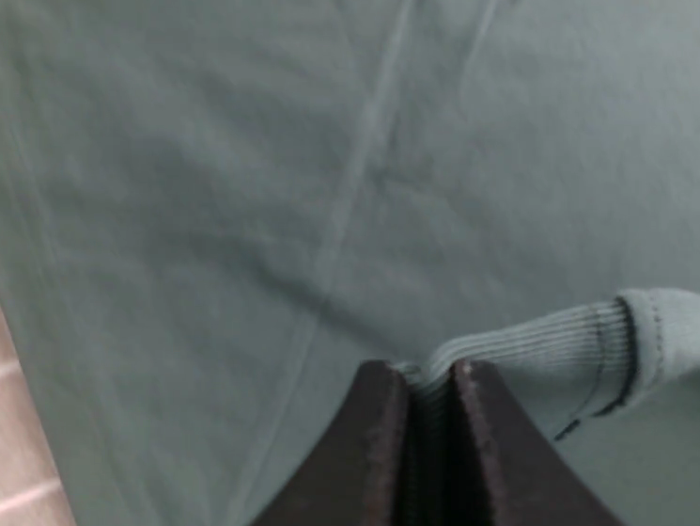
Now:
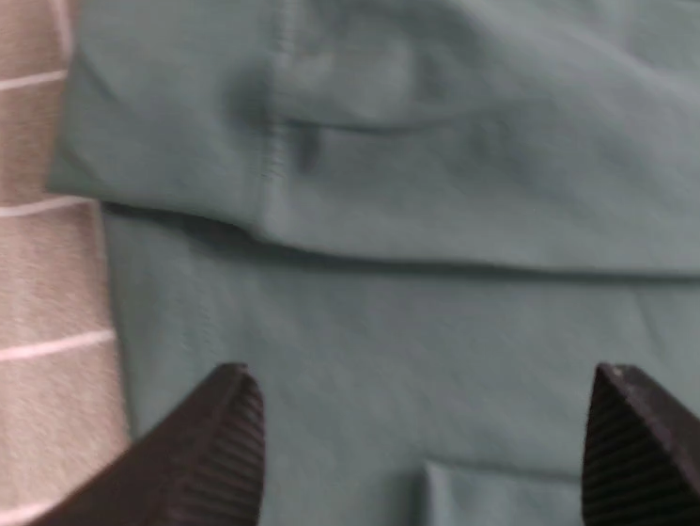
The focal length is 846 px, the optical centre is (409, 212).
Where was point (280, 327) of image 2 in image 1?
[37, 13]
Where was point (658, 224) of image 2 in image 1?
out of view
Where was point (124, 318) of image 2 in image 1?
out of view
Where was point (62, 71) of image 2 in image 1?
out of view
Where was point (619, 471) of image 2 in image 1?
on the gripper
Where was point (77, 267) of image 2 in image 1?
out of view
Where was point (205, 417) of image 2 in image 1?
on the gripper
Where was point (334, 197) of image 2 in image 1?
out of view
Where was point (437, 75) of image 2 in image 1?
out of view
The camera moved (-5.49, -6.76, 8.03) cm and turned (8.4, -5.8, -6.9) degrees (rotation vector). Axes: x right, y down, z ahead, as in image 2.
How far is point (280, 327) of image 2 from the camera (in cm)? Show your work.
In image 1: (37, 13)
Lens distortion: small
Without the rotation = (37, 13) rotated by (-8.4, 5.8, 6.9) degrees = (161, 110)
Parallax in y = 110 - 327 = -217 px
Pixels from centre = 110 - 212 = -102 px
Depth = (focal length × move down - pixels from centre × move ahead) / parallax = (846 × (-6.76) - (-102) × 8.03) / (-217) = (-5718.96 - (-819.06)) / (-217) = -4899.9 / (-217) = 22.6 cm
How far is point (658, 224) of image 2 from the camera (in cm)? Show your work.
In image 1: out of view, so can't triangulate
Depth ≈ 23.8 cm
